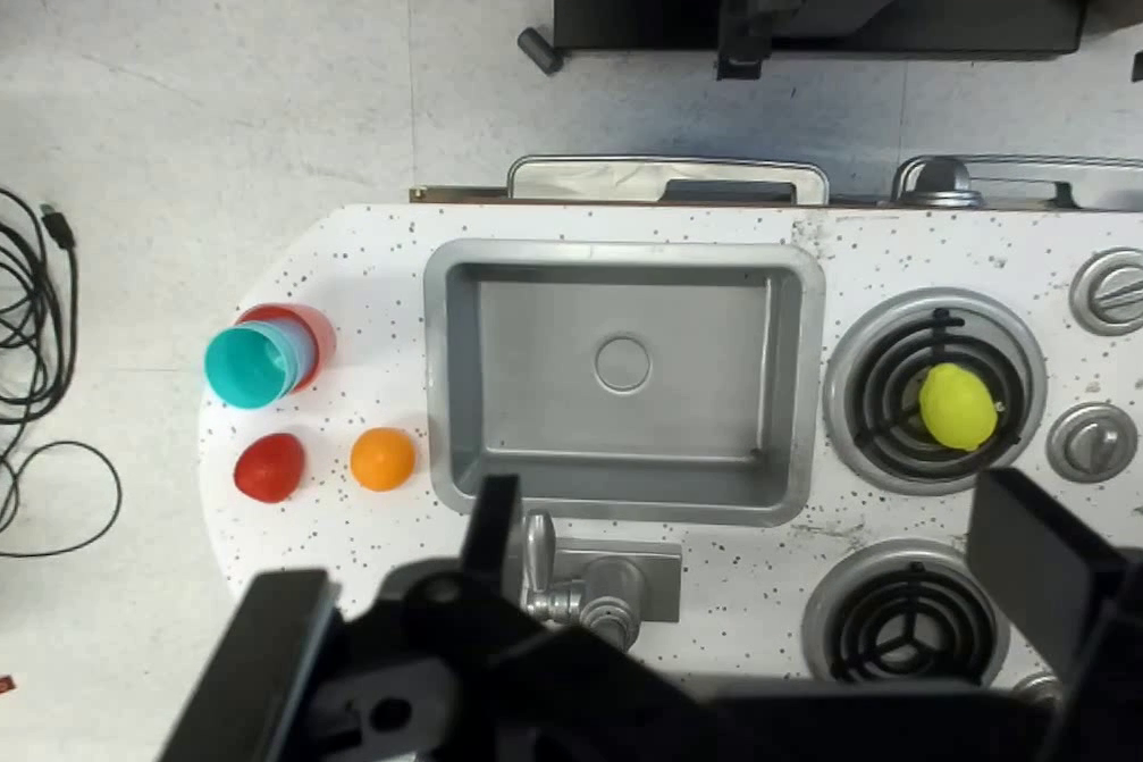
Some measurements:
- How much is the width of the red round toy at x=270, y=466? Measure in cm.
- 4.0 cm
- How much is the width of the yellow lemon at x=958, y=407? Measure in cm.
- 4.6 cm
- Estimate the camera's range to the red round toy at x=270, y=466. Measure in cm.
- 54.2 cm from the camera.
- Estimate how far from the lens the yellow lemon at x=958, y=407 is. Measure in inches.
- The depth is 19.2 in.
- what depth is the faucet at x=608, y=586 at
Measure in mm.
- I'd say 521 mm.
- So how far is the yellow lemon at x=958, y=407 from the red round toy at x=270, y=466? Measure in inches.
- Estimated: 16.9 in.
